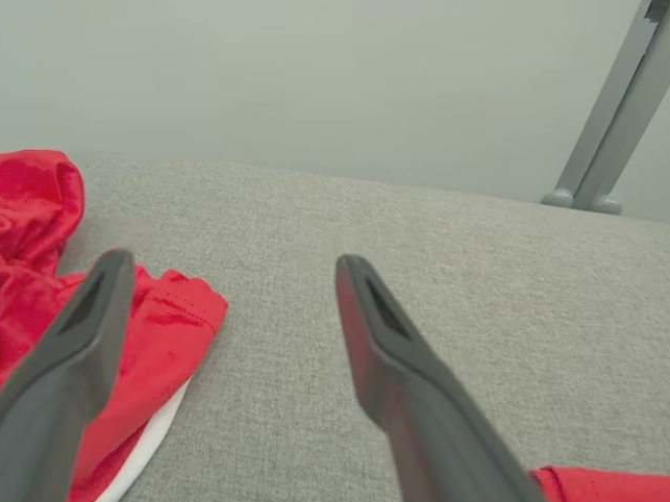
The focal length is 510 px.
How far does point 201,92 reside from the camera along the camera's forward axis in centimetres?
65.7

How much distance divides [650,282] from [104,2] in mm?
622

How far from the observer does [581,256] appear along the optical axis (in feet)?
1.21

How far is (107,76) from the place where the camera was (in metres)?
0.64

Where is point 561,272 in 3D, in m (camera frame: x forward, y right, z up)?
(0.346, 0.134, -0.013)

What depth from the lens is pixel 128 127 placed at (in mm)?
681

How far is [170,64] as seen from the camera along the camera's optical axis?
0.63 metres

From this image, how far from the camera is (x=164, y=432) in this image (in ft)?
0.64

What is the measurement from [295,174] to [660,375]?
261 mm

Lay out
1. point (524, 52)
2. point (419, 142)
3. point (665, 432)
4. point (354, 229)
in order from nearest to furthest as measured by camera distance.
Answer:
point (665, 432)
point (354, 229)
point (524, 52)
point (419, 142)

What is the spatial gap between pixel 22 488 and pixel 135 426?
0.14 m

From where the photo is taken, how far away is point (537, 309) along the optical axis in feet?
1.01

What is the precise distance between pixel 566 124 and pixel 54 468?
741 mm

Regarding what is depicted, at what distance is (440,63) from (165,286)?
528 mm

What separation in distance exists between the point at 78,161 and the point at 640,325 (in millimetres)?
393

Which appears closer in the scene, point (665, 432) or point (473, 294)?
point (665, 432)

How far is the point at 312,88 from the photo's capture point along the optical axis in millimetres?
661

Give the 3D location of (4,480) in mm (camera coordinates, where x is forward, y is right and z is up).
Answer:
(54, -40, -28)

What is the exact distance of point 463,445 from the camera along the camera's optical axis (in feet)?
0.23

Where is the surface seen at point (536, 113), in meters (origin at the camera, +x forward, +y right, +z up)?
(0.692, 0.243, 0.172)

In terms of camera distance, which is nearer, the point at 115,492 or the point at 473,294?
the point at 115,492

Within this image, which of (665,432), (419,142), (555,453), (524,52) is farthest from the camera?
(419,142)

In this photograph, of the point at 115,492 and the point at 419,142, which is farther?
the point at 419,142
